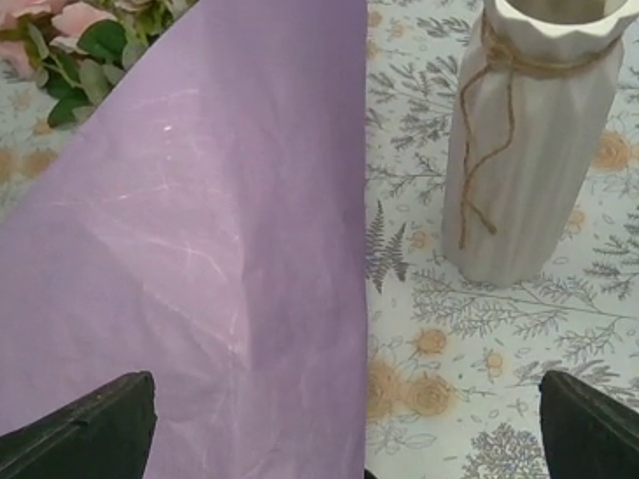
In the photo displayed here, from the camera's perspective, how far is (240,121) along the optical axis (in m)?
0.402

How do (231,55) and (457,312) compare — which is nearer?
(231,55)

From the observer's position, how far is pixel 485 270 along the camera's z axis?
0.465m

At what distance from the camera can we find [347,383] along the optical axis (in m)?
0.381

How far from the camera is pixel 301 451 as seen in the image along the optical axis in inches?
14.19

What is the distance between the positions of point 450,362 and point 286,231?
15.8cm

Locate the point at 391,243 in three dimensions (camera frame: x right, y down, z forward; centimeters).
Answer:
(5.4, 0.4, 51.2)

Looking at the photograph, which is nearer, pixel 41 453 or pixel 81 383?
pixel 41 453

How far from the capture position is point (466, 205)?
0.401 m

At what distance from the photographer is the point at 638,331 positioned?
0.459 meters

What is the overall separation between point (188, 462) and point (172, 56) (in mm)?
227

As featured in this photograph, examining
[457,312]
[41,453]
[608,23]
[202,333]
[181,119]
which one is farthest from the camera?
[457,312]

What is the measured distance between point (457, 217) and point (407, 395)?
0.410 ft

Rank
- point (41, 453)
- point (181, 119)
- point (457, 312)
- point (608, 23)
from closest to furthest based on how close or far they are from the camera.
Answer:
point (41, 453) → point (608, 23) → point (181, 119) → point (457, 312)

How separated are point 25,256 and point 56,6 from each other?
30.8cm

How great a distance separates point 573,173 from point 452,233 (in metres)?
0.102

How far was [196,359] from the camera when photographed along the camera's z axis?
0.357 metres

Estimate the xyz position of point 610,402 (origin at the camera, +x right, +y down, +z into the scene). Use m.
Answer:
(0.050, 0.028, 0.115)

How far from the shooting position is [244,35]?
0.424m

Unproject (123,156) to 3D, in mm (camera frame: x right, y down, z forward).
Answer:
(-106, -45, 384)

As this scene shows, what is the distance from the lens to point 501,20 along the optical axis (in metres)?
0.294

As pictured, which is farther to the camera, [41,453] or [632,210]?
[632,210]

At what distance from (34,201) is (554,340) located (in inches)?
13.30
